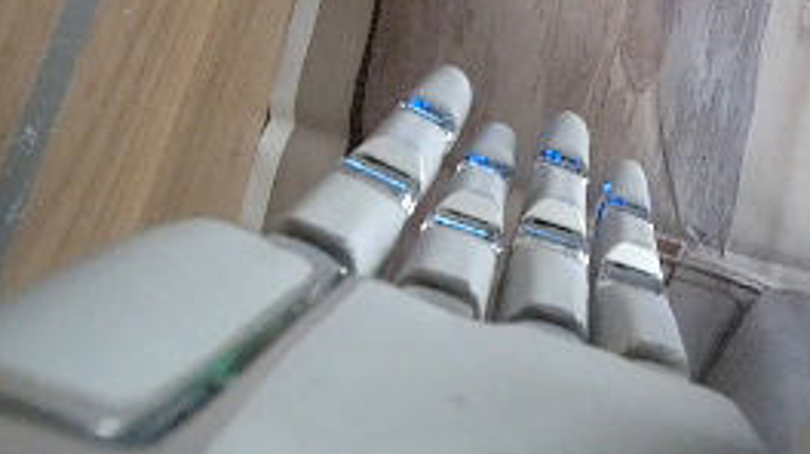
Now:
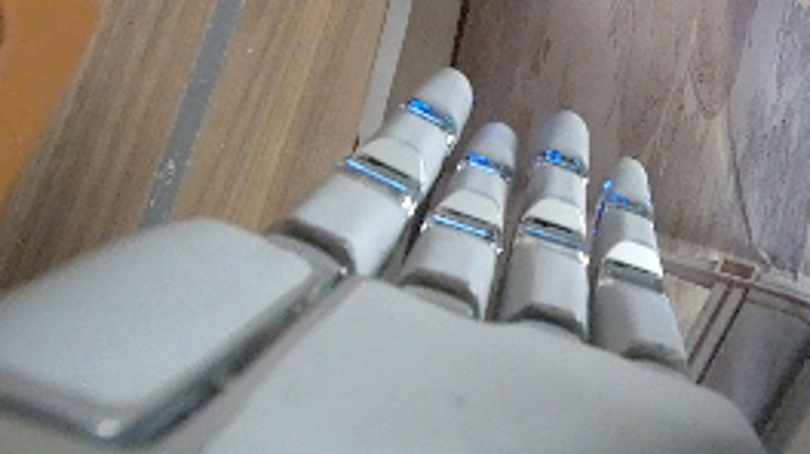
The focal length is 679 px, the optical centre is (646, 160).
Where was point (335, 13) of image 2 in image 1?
out of view
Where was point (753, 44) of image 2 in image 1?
[683, 19]
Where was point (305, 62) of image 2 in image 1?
[200, 26]
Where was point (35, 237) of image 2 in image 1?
out of view
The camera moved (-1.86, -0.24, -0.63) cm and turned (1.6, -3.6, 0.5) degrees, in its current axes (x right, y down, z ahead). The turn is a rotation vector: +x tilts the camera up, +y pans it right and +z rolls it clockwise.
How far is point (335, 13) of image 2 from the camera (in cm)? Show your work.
Same point in image 1: out of view, so can't triangulate
Depth by eye ≈ 36.4 cm
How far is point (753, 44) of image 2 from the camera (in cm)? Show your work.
Same point in image 1: (683, 19)
Lens distortion: small, but non-square pixels can throw off triangulation
Depth by eye ≈ 43.8 cm
